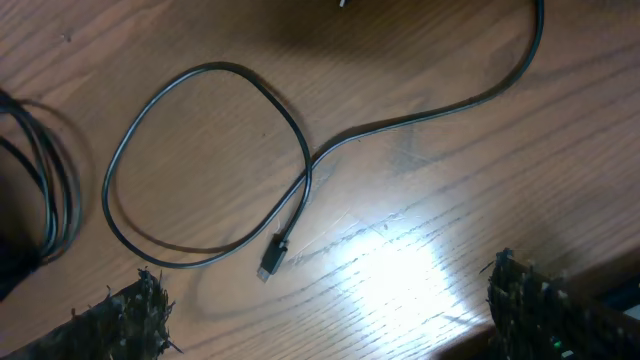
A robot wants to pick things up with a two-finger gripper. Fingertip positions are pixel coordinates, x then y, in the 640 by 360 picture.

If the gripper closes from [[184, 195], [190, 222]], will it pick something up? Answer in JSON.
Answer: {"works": false, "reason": "misses"}

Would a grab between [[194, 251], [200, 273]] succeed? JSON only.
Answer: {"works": true}

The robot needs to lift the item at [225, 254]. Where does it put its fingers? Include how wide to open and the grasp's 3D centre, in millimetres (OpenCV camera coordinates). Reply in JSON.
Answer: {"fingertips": [[198, 247], [205, 275]], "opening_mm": 27, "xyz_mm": [-102, 74, 288]}

